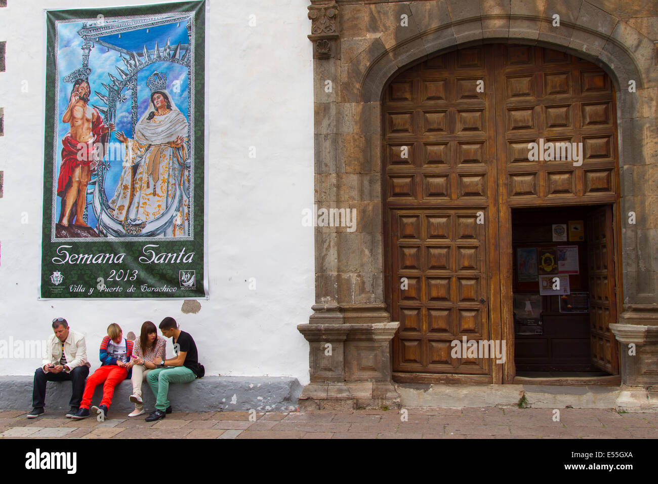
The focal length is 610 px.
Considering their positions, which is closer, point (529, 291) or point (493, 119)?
point (493, 119)

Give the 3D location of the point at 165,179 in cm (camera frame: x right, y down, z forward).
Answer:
(-201, -76, 752)

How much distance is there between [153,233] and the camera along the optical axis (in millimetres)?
7523

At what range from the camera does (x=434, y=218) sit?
7344 millimetres

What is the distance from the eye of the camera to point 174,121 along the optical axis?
7547mm

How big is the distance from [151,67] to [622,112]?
5.64 m

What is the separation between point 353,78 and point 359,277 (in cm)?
235

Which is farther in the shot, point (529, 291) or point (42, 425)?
point (529, 291)

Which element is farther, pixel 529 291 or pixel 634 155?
pixel 529 291

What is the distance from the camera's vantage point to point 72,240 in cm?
766

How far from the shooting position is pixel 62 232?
7680 millimetres

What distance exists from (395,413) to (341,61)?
4109 millimetres

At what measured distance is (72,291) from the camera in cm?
762

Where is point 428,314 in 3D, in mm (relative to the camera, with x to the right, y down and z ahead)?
(1199, 865, 7312)

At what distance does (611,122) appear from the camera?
7.10 meters

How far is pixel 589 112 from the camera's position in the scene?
7172mm

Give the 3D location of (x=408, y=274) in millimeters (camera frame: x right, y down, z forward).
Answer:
(959, 386, 7332)

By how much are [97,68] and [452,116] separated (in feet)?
14.8

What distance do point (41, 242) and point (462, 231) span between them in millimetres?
5246

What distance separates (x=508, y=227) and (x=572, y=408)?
84.1 inches

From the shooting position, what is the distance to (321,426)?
6.30 m
